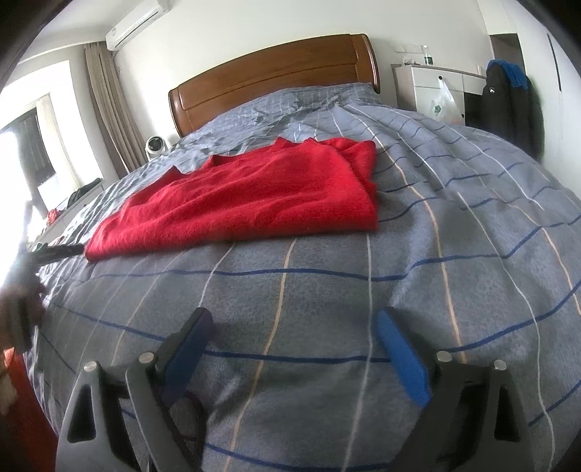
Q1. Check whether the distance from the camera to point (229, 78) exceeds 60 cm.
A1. Yes.

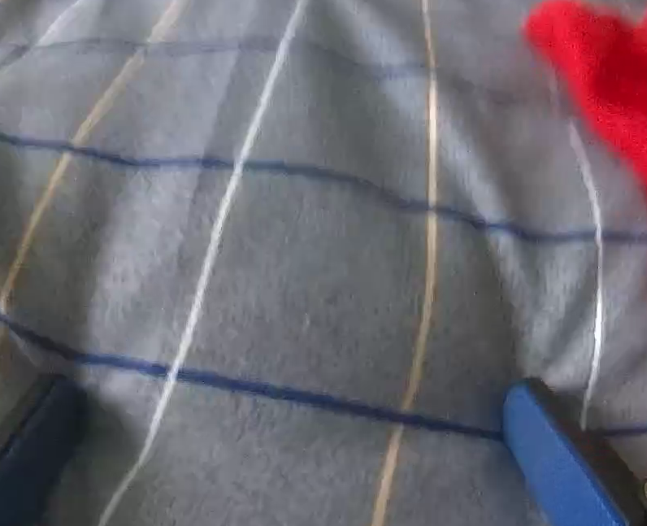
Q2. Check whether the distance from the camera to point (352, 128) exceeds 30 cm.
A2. No.

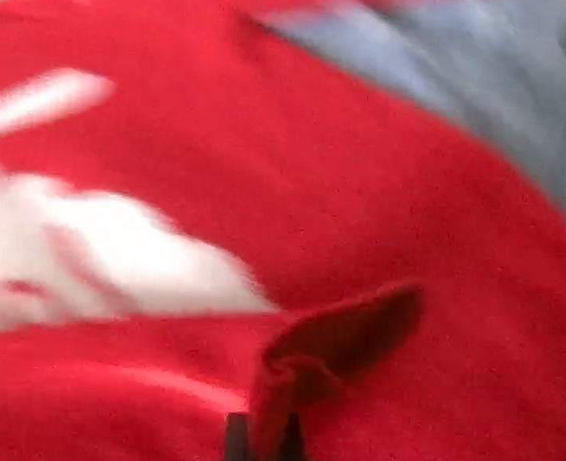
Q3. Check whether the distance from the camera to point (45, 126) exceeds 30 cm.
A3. No.

